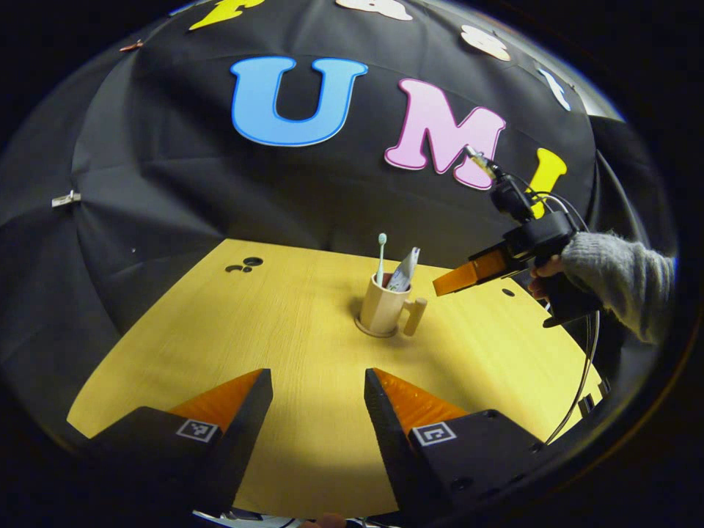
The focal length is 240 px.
(1) Does the gap between the lens and pixel [356, 200] exceed 400 millimeters?
Solution: Yes
(2) Find which of pixel [291, 232] and pixel [194, 373] lies farther from the camera.
Solution: Pixel [291, 232]
(3) What's the camera depth reading for pixel [430, 269], in millimetres?
Solution: 748 millimeters
(4) What's the range from the camera to pixel [340, 296], in millimetres?
Solution: 512 millimeters
(5) Distance of pixel [482, 389] from the lens, in millimetres?
Solution: 312 millimeters
